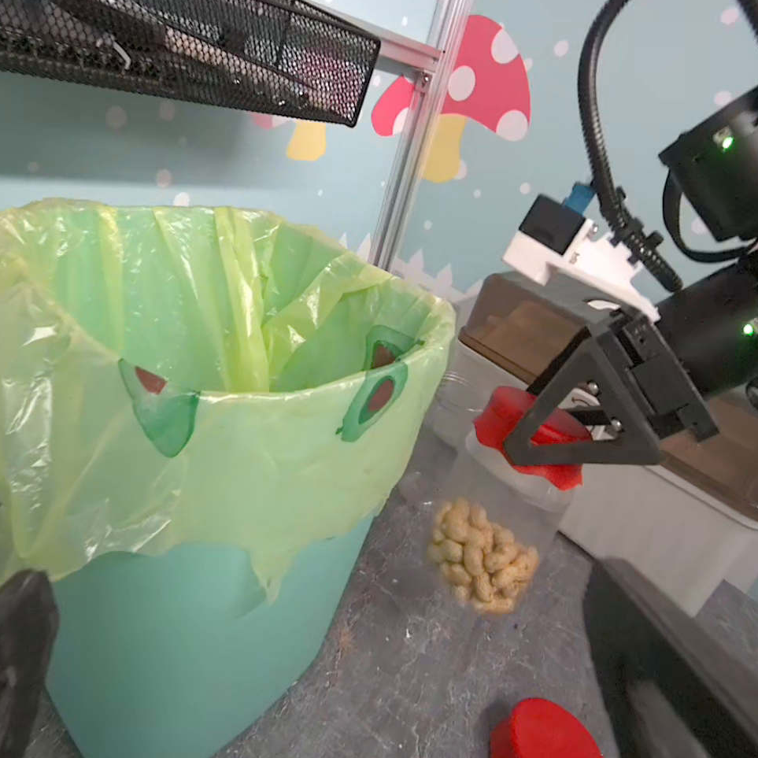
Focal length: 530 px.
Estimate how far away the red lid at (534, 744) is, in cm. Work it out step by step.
Real span ≈ 6.9 cm
Edges: (490, 744), (597, 744)
Span in pixels = 597 - 490 = 107 px
Depth = focal length * real span / span in pixels = 530 * 6.9 / 107 = 34.2 cm
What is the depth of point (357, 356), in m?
0.35
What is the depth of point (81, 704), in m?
0.28
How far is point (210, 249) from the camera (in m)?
0.38
